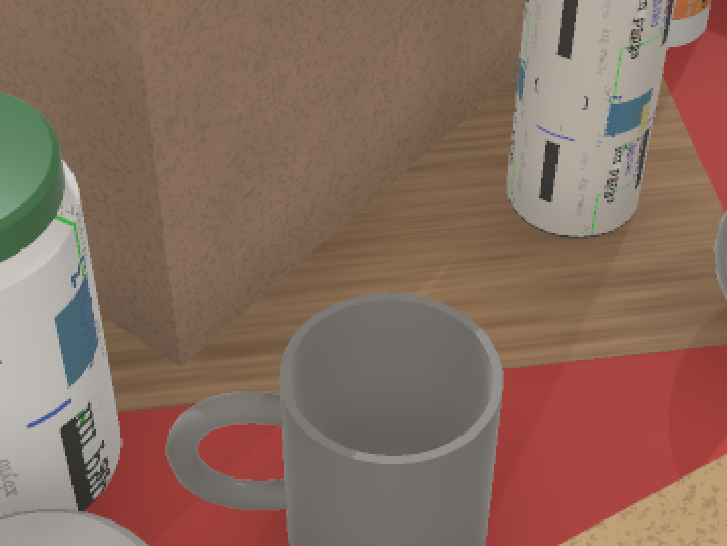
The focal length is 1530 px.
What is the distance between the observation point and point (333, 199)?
0.601 m

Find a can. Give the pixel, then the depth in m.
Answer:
[593,54], 0.542 m

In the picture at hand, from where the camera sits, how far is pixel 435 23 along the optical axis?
60.2cm

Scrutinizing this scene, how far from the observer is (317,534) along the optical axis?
1.571 feet

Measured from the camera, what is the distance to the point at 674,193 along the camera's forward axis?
632 mm

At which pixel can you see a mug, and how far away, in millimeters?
(380, 405), 521 millimeters

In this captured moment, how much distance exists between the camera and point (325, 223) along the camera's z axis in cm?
60.5

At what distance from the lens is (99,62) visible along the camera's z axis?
47.9 centimetres

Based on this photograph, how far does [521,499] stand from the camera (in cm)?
52.5
